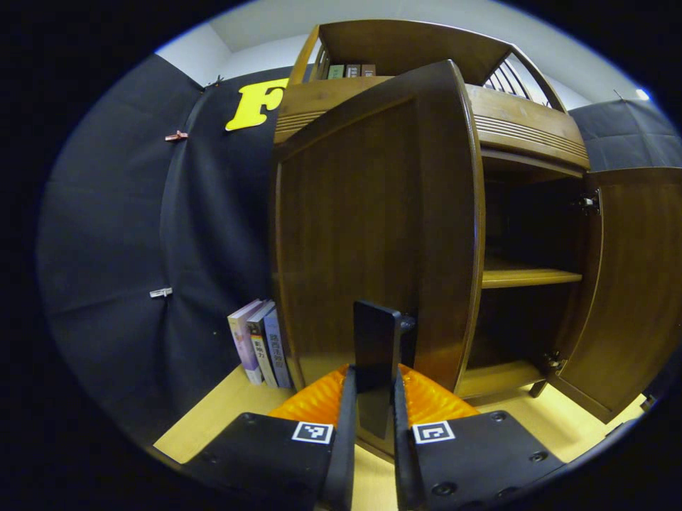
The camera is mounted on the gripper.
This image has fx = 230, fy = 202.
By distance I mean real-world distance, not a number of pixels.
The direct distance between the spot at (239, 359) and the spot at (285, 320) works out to 75 centimeters.
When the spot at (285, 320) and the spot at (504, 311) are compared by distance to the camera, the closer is the spot at (285, 320).
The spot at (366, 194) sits 17 centimeters from the camera.
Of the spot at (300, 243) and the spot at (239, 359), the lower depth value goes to the spot at (300, 243).
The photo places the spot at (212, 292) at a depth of 79 centimeters.
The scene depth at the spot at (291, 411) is 8 centimeters.
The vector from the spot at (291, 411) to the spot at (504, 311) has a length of 72 centimeters.
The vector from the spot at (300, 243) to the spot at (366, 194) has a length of 13 centimeters.
